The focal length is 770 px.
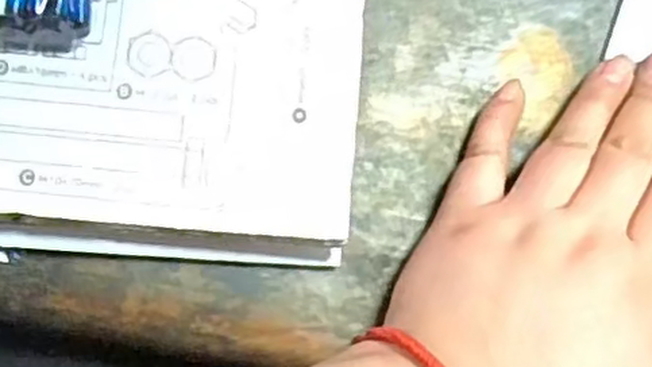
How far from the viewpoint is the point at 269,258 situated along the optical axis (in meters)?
0.278

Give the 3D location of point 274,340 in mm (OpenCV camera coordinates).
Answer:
(-20, 59, 285)

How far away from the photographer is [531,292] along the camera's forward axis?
0.252m

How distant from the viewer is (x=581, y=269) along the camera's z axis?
25.6 cm

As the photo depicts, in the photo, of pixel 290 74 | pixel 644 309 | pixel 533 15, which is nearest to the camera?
pixel 644 309

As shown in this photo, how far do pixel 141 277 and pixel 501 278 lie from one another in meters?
0.129

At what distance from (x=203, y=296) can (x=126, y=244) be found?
3.5 cm

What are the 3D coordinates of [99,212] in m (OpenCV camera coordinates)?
(-0.080, 0.010, 0.264)

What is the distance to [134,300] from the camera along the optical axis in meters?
0.280

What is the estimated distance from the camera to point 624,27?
1.033ft

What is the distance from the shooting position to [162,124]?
271 mm

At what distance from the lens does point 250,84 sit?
277mm

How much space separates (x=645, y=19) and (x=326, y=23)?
127mm

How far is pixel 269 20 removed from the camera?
0.283 metres

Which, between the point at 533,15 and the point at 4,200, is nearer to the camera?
the point at 4,200

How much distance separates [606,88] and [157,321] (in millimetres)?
187

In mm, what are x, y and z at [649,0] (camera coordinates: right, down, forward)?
(125, -70, 318)

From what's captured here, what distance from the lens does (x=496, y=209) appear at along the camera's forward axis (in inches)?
10.76

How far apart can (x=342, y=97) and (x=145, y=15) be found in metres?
0.078

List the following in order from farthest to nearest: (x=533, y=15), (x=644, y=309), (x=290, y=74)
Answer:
(x=533, y=15)
(x=290, y=74)
(x=644, y=309)

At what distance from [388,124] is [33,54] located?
135 millimetres

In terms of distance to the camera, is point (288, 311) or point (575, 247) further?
point (288, 311)

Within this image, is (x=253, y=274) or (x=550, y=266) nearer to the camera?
(x=550, y=266)
